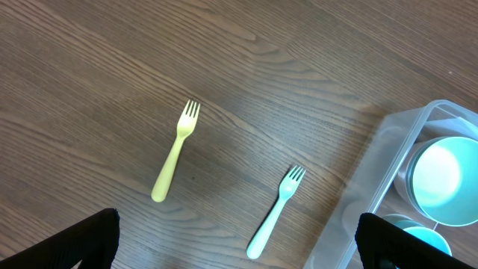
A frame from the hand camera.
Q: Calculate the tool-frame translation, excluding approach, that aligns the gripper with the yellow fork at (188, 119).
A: left by 7.7 cm, down by 6.7 cm
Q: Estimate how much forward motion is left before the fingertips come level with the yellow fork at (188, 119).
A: 26.6 cm
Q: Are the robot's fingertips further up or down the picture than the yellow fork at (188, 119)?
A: down
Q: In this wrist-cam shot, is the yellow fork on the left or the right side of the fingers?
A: left
